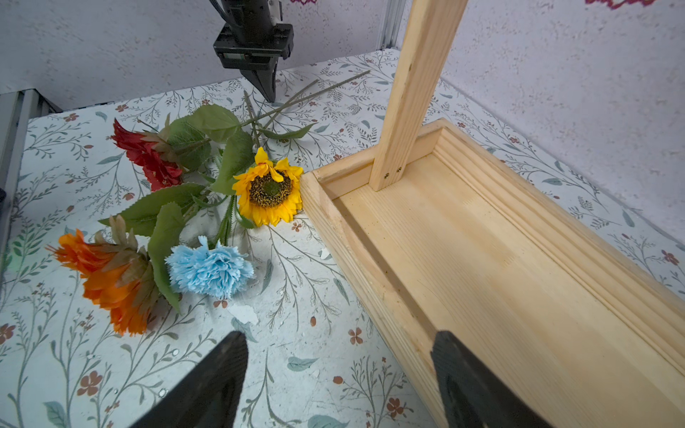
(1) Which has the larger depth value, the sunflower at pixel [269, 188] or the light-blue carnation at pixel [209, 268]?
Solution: the sunflower
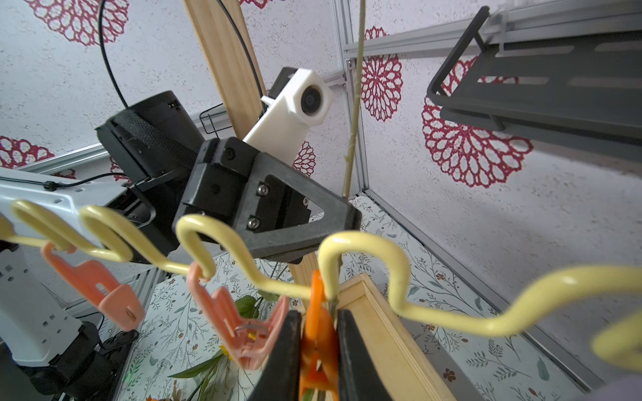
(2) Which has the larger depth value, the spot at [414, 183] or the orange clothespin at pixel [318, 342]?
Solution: the spot at [414, 183]
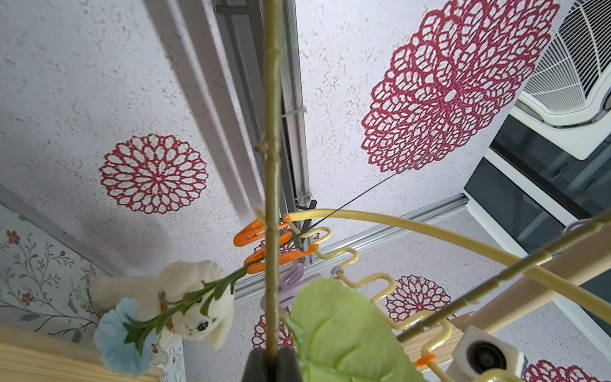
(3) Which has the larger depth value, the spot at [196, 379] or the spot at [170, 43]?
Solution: the spot at [196, 379]
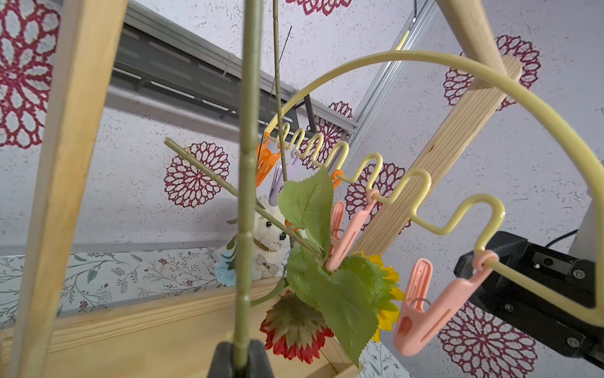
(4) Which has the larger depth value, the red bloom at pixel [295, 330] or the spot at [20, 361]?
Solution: the red bloom at pixel [295, 330]
